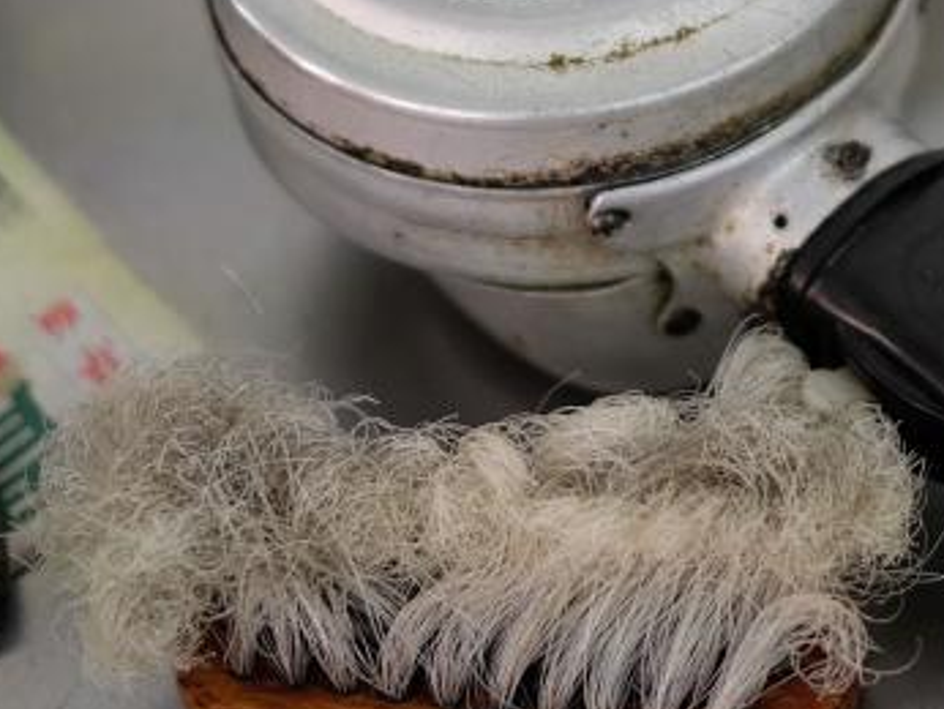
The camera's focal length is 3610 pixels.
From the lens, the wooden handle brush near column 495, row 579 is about 20.5 inches away.
